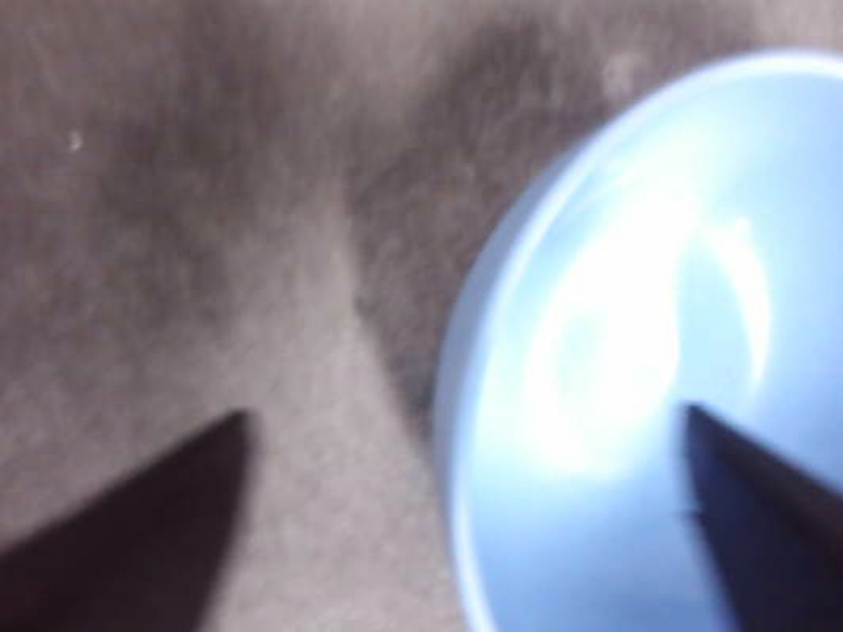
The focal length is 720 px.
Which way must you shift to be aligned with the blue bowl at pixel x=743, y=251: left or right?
right
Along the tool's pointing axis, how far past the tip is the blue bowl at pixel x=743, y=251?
0.060m
